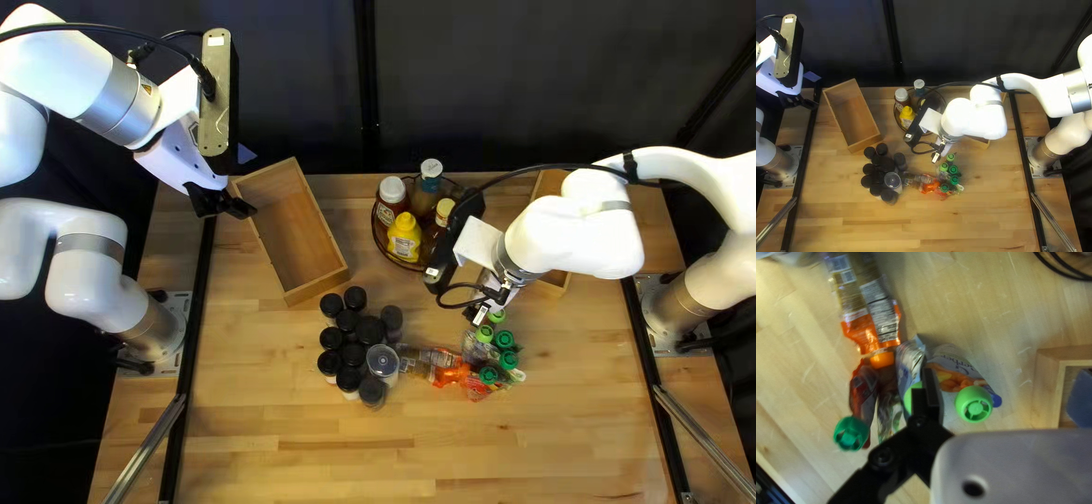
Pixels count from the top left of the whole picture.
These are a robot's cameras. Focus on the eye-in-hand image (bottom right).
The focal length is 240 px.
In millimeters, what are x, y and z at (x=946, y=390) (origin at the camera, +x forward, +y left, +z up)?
(236, -21, -12)

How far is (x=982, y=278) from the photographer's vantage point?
323 millimetres

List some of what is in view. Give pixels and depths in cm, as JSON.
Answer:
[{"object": "light-green-capped pouch", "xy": [953, 368], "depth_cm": 27.1}, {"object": "orange pouch", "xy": [872, 320], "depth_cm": 32.0}]

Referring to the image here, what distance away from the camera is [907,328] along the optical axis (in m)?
0.334

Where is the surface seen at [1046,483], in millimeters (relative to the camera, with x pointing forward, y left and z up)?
(71, -34, -29)

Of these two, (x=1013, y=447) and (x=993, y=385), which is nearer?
(x=1013, y=447)

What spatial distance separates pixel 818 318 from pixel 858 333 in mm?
56

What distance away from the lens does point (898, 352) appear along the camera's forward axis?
0.310 metres

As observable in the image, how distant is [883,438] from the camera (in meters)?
0.238

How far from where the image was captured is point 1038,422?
0.387 metres

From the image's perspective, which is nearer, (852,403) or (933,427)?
(933,427)

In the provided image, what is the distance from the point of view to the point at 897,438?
113 millimetres

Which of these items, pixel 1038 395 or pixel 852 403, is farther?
pixel 1038 395

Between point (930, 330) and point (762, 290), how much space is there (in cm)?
22.3

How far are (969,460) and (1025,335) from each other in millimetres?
315

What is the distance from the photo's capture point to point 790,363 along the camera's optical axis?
0.332m

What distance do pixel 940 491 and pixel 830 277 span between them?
30.2cm

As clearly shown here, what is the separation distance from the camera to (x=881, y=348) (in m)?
0.323
